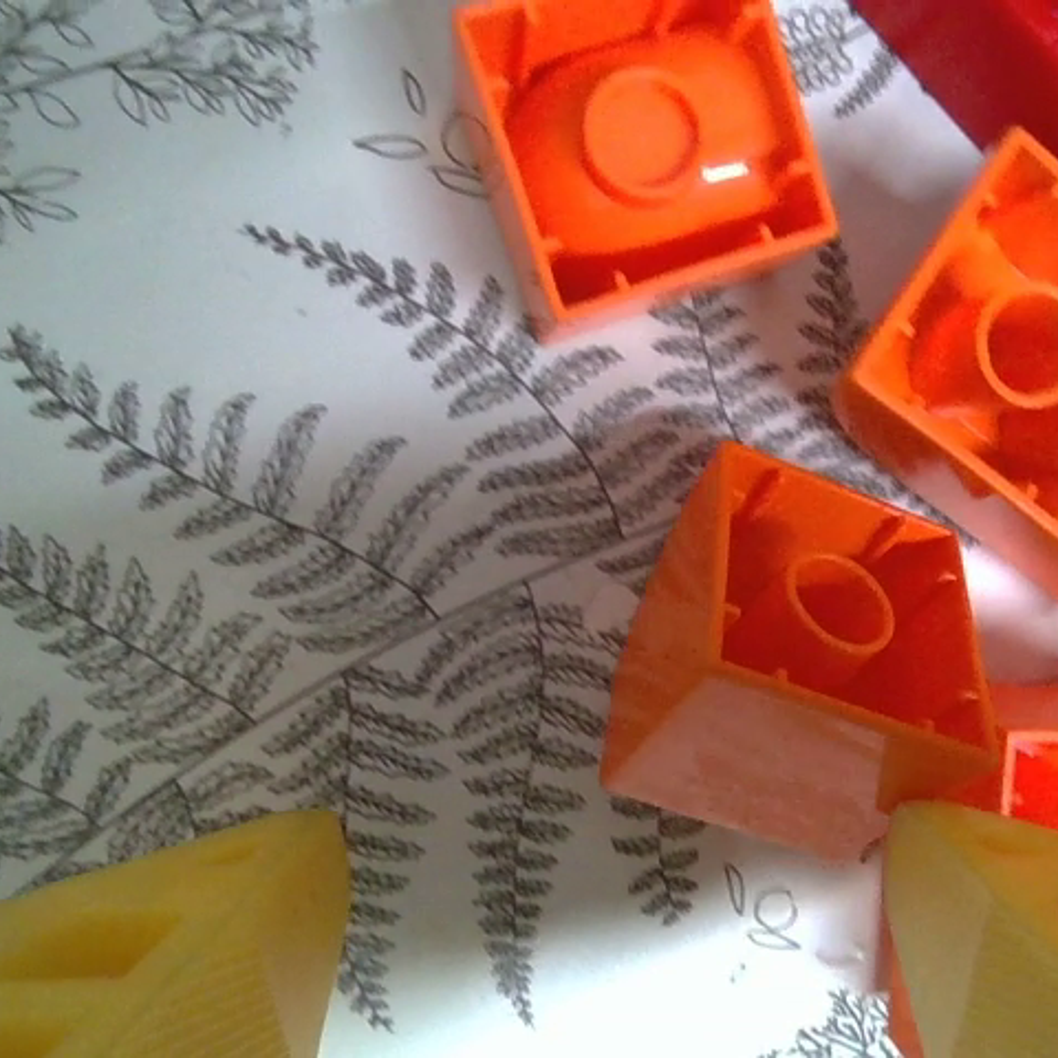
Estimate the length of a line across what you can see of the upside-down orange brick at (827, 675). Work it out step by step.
Actual span ≈ 4.1 cm
Edge pixels: (771, 843), (884, 505)
Span in pixels = √((884 - 771)² + (843 - 505)²) = 356 px
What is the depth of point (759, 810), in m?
0.095
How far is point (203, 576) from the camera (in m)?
0.099
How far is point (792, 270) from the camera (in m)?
0.107
